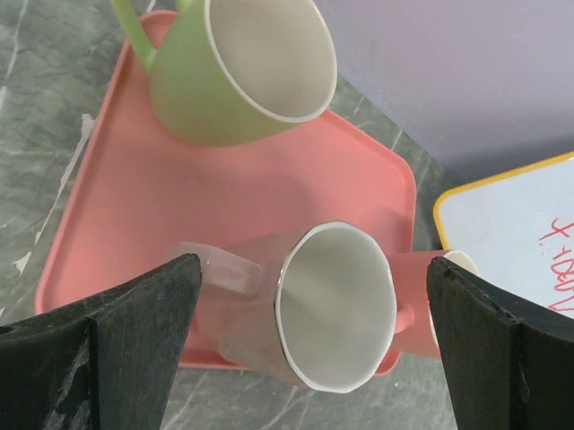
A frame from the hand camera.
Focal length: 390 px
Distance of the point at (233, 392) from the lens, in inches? 10.8
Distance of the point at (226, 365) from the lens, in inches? 10.3
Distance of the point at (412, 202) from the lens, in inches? 16.3
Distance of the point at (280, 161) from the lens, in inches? 12.5
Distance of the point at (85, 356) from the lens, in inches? 3.3
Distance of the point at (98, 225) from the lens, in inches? 9.1
